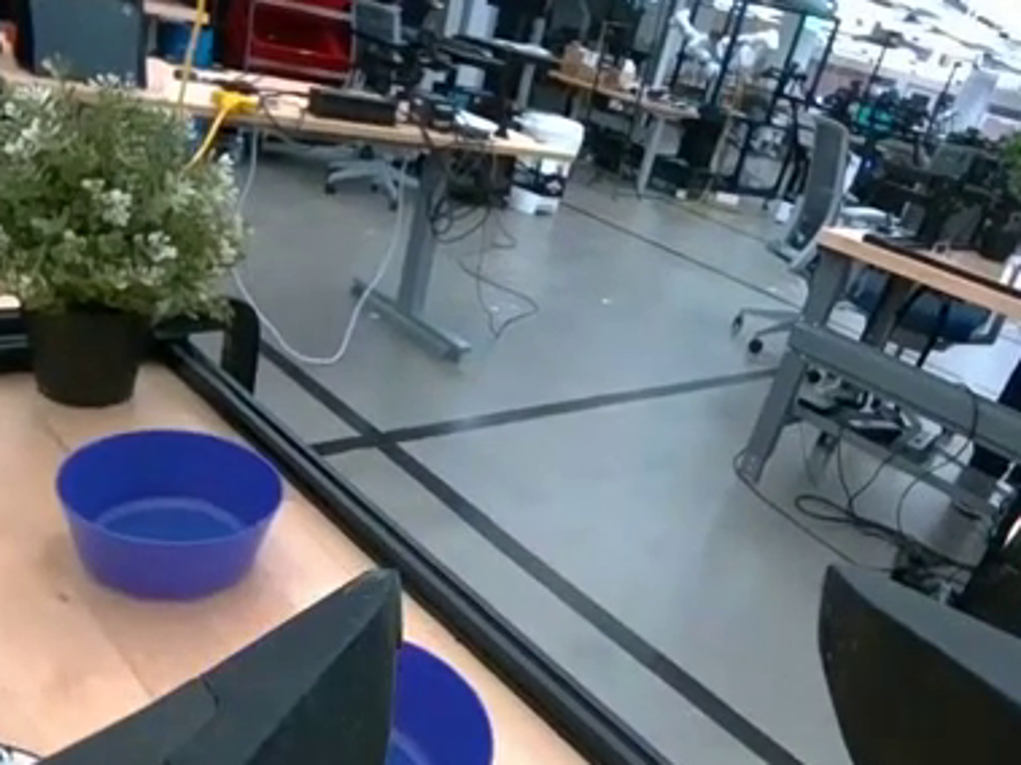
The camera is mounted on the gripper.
1. Looking at the gripper camera image, is the blue bowl at (171, 491) wider than 8 cm? Write 1 for yes and 0 for no.
1
2. To get to the potted green plant at (79, 214), what vertical direction in the photo does the blue bowl at (171, 491) need to move in?
up
